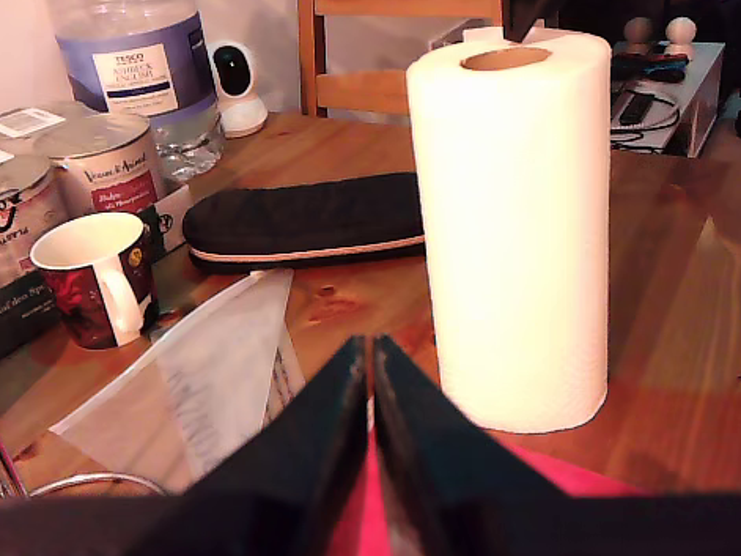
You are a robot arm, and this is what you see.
which way should the paper towel roll seen at (510, 122) move sideways to be horizontally centered in the image? one word please. Answer: Left.
Based on the image, is the paper towel roll seen at (510, 122) less than 22 cm across? Reply YES or NO. Answer: YES.
